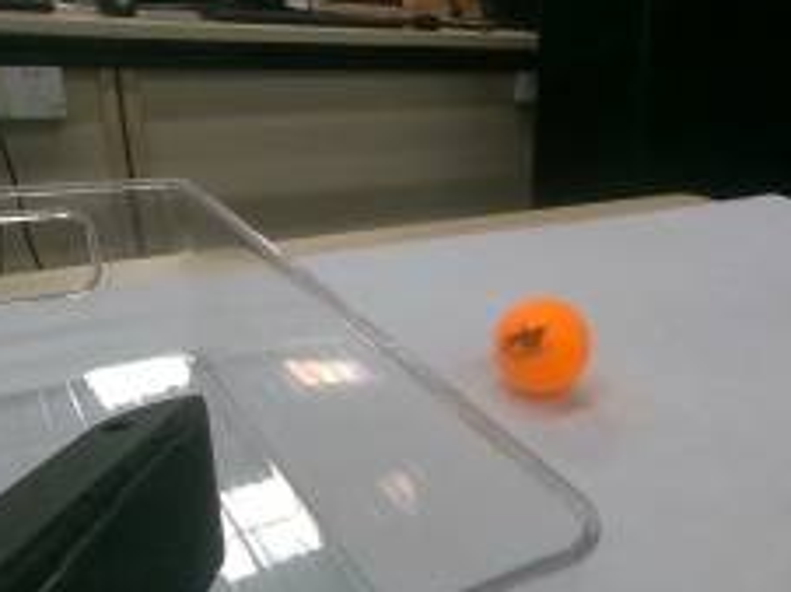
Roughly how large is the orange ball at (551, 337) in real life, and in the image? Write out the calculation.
Actual size ≈ 3.8 cm
Edge pixels: (509, 380), (576, 313)
Size in pixels = √((576 - 509)² + (380 - 313)²) = 95 px
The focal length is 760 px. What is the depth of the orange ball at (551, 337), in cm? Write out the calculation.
Depth = focal length · actual size / size in pixels = 760 · 3.8 / 95 = 30.4 cm
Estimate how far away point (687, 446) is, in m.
0.296
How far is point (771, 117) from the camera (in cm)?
116.7
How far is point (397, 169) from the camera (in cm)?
168.0
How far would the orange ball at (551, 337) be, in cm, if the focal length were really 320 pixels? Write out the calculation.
Depth = focal length · actual size / size in pixels = 320 · 3.8 / 95 = 12.8 cm
